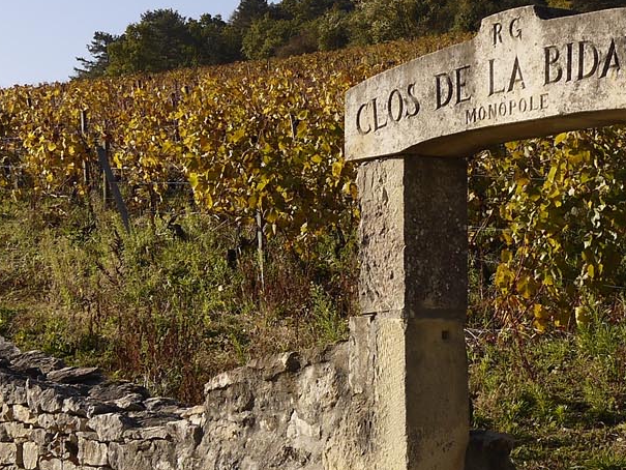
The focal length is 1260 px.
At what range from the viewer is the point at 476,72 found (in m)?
4.15

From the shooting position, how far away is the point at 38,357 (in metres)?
7.58

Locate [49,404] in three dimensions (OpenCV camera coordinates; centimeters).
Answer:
(-134, 86, 674)

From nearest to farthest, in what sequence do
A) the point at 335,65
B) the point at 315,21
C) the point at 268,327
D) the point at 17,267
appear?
the point at 268,327 < the point at 17,267 < the point at 335,65 < the point at 315,21

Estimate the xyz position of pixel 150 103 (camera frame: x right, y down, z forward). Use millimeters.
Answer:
(-2132, -1766, 17009)

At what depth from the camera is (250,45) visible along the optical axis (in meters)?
48.7

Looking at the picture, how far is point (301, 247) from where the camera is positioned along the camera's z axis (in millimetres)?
10940

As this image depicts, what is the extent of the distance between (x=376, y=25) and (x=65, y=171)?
31585 mm

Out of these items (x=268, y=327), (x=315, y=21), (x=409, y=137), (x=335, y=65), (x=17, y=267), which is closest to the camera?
(x=409, y=137)

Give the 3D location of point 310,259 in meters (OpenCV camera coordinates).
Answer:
(-0.01, 0.21, 11.20)

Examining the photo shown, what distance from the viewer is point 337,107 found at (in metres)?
11.8

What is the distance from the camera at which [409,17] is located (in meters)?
46.2

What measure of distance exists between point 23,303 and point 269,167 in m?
2.44

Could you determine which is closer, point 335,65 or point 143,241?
point 143,241

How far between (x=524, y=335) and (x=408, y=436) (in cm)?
456

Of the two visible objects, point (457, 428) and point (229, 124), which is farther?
point (229, 124)

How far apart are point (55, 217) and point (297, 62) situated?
61.3 feet

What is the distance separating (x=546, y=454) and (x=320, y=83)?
9.01 m

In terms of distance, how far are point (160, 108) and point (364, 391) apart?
12088mm

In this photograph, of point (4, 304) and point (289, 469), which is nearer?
point (289, 469)

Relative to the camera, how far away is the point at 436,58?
4.33 m

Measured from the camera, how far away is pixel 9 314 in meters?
10.8

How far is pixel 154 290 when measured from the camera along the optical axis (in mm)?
11257
